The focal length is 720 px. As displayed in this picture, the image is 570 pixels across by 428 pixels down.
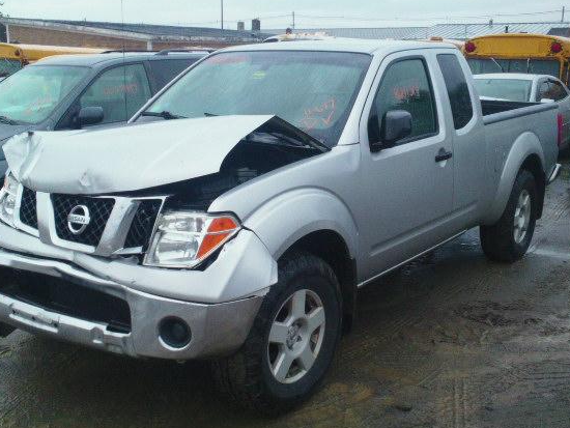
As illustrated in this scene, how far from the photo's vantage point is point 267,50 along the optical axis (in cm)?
489

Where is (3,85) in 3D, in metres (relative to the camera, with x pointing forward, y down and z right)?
(7.25, -1.31, -2.87)

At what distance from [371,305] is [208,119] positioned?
2134 mm

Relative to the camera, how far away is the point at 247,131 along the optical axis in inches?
135

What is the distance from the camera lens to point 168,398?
3.76m

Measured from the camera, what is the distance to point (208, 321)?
9.83 feet

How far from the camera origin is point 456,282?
19.3ft

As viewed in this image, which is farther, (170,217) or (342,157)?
(342,157)

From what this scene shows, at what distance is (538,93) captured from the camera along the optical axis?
1165cm

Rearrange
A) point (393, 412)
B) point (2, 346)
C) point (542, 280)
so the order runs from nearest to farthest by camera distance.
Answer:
point (393, 412) < point (2, 346) < point (542, 280)

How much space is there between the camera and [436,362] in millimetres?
4262

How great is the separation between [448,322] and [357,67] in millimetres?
1842

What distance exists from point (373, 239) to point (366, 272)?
20cm

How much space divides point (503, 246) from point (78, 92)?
405 centimetres

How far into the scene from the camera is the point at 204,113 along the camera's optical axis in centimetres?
453

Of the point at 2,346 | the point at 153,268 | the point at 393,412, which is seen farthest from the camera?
the point at 2,346

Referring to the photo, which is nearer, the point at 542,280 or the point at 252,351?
the point at 252,351

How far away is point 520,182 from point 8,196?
4135 millimetres

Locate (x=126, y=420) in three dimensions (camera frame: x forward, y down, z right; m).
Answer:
(3.52, 1.01, -0.78)

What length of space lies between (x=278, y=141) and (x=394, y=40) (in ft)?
5.51

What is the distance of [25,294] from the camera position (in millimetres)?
3477

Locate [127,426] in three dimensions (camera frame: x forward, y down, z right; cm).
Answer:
(346, 102, -76)

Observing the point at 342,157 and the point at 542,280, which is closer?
the point at 342,157
